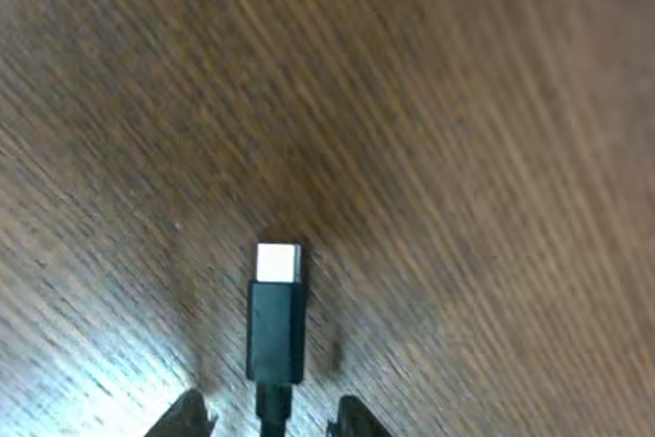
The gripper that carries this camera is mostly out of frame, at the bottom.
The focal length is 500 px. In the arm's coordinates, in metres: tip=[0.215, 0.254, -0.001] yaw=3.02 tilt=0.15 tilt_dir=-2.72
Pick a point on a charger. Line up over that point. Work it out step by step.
Charger: at (276, 306)
Where the gripper would land: (273, 417)
Error right in the picture ~ 0.001 m
Error up in the picture ~ 0.022 m
Picture right, in the arm's axes = (cos(yaw), sin(yaw)) = (cos(3.02), sin(3.02)) = (-0.993, 0.121)
Picture up, in the arm's axes = (-sin(yaw), cos(yaw)) = (-0.121, -0.993)
Move = error right * picture right + error up * picture up = 0.001 * (-0.993, 0.121) + 0.022 * (-0.121, -0.993) = (-0.004, -0.022) m
Goal = tip + move = (0.215, 0.254) + (-0.004, -0.022) = (0.211, 0.232) m
Length of the move = sqrt((-0.004)**2 + (-0.022)**2) = 0.022 m
Already lined up (within 0.02 m)? 0.022 >= 0.02, so no
